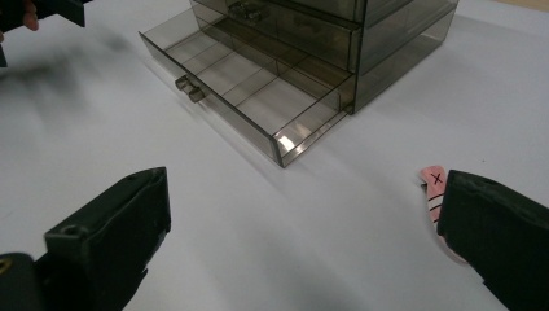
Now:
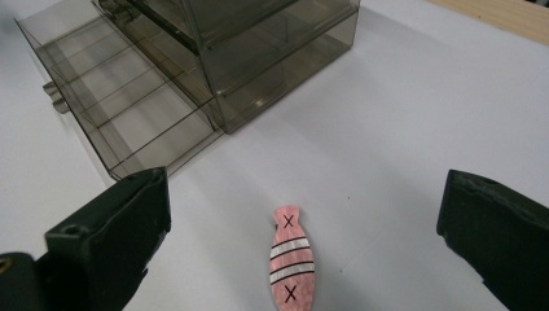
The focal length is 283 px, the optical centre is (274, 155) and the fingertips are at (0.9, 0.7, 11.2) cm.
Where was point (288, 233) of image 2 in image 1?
[439, 188]
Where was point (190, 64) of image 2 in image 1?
[324, 49]
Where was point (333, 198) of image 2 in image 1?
[468, 162]
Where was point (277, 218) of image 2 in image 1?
[425, 176]
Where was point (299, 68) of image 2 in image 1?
[401, 61]
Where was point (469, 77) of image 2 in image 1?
out of view
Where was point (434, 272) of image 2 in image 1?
out of view
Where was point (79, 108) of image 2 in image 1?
[214, 94]
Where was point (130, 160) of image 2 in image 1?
[279, 133]
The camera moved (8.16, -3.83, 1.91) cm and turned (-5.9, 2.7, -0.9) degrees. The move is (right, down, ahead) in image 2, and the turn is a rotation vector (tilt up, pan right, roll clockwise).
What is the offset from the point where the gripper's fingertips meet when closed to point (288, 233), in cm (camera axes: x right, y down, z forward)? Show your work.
In image 1: (439, 188)
Lens distortion: small
With the camera's turn undone = (439, 188) rotated by (5.9, -2.7, 0.9) degrees = (420, 161)
Parallax in x = 420 - 288 = 132 px
Pixels from centre = 420 - 274 = 146 px
Depth = (focal length × move right - pixels from centre × move ahead) / parallax = (283 × 8.16 - 146 × 1.91) / 132 = (2309.28 - 278.86) / 132 = 2030.42 / 132 = 15.4 cm
Right of the camera = (x - centre x) × depth / focal length = (288 - 274) × 15.4 / 283 = 0.8 cm
Down from the camera = (y - centre y) × depth / focal length = (233 - 155) × 15.4 / 283 = 4.2 cm
Offset = (right, down, depth) - fingertips = (0.8, 4.2, 15.4) - (0.9, 0.7, 11.2) = (-0.1, 3.5, 4.2) cm
If I closed now, would that point be between the fingertips? no
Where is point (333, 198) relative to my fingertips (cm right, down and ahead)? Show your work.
In image 1: (468, 162)
Lens distortion: small
With the camera's turn undone = (468, 162) rotated by (5.9, -2.7, 0.9) degrees = (449, 136)
Parallax in x = 449 - 333 = 116 px
Pixels from centre = 449 - 274 = 175 px
Depth = (focal length × move right - pixels from centre × move ahead) / parallax = (283 × 8.16 - 175 × 1.91) / 116 = (2309.28 - 334.25) / 116 = 1975.03 / 116 = 17.0 cm
Right of the camera = (x - centre x) × depth / focal length = (333 - 274) × 17.0 / 283 = 3.5 cm
Down from the camera = (y - centre y) × depth / focal length = (198 - 155) × 17.0 / 283 = 2.6 cm
Offset = (right, down, depth) - fingertips = (3.5, 2.6, 17.0) - (0.9, 0.7, 11.2) = (2.6, 1.9, 5.8) cm
If I closed now, would that point be between the fingertips? no
